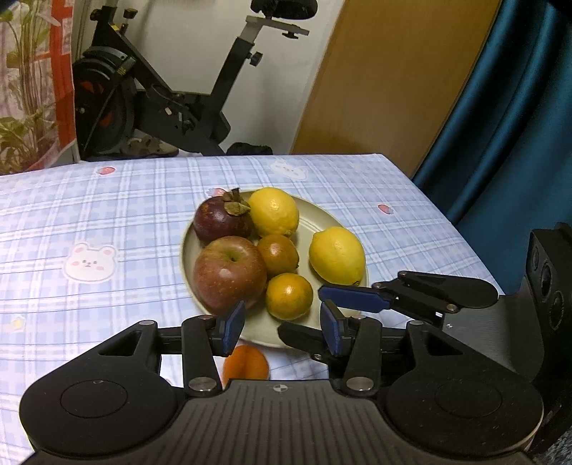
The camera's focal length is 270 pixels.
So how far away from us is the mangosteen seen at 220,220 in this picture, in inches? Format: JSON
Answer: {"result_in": 9.2}
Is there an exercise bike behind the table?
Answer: Yes, a black exercise bike stands behind the table.
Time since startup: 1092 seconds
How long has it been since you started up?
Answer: 1092 seconds
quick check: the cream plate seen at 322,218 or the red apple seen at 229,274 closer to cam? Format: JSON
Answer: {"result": "red apple"}
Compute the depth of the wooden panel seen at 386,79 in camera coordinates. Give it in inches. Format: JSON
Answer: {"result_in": 17.3}
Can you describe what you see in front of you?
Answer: A plate of assorted fruit sits on a checked tablecloth with an orange fruit beside it, my black gripper reaches in from the front, and an exercise bike and a curtain are in the background.
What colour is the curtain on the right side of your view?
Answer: Dark teal blue
